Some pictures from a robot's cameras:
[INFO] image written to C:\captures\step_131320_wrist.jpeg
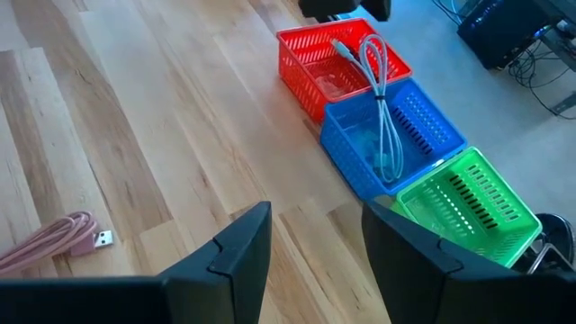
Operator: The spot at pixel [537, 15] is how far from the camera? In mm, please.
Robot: 2052 mm
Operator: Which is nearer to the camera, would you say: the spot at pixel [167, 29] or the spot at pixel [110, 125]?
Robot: the spot at pixel [110, 125]
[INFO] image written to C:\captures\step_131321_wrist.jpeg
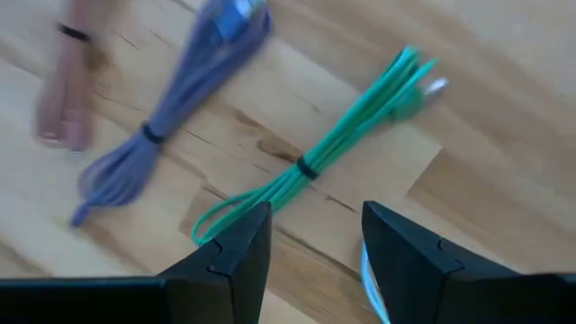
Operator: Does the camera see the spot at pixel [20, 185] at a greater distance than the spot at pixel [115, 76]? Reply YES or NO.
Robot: YES
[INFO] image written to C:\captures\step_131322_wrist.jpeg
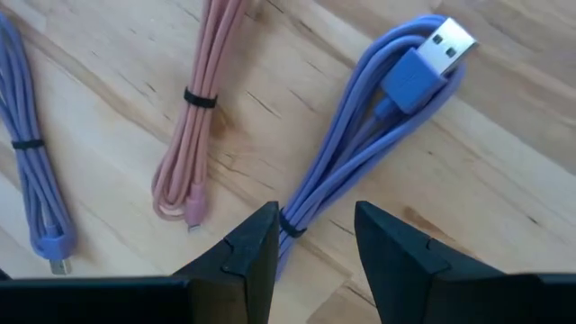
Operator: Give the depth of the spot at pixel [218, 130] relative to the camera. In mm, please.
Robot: 142 mm
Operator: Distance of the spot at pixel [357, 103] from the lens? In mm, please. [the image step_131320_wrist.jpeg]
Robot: 344 mm
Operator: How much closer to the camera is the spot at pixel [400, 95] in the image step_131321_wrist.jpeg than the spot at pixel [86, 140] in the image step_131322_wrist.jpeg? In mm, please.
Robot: 28 mm
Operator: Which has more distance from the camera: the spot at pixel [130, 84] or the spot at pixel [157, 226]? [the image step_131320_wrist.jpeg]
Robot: the spot at pixel [130, 84]
